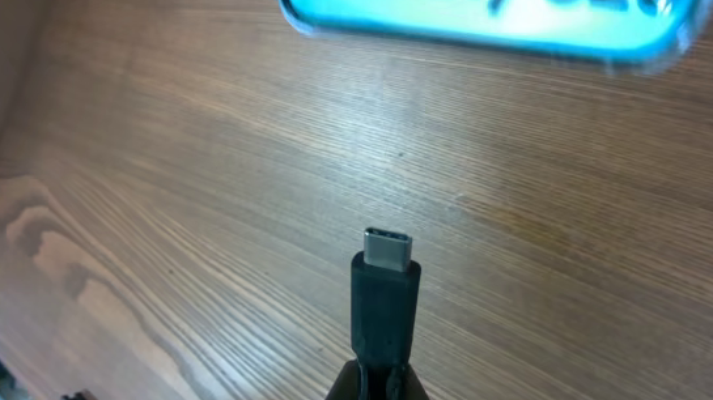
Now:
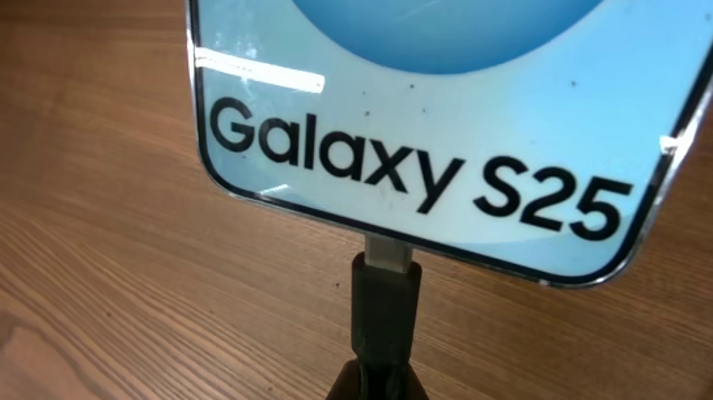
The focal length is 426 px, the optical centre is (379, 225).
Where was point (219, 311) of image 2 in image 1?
[273, 273]
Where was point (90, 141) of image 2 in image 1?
[156, 107]
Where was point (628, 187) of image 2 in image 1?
moved
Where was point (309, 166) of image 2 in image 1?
moved
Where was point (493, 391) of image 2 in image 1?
[546, 366]
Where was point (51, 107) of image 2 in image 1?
[121, 74]
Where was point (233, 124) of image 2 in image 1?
moved
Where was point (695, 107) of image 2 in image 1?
moved
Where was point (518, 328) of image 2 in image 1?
[576, 304]
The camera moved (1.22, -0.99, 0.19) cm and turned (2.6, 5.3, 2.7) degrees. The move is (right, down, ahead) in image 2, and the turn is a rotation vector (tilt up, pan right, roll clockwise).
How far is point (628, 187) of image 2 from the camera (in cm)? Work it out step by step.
In image 1: it moved, so can't triangulate
Depth by eye ≈ 5.3 cm
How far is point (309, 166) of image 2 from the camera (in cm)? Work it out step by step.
In image 1: it moved, so can't triangulate
Depth by eye ≈ 6.5 cm
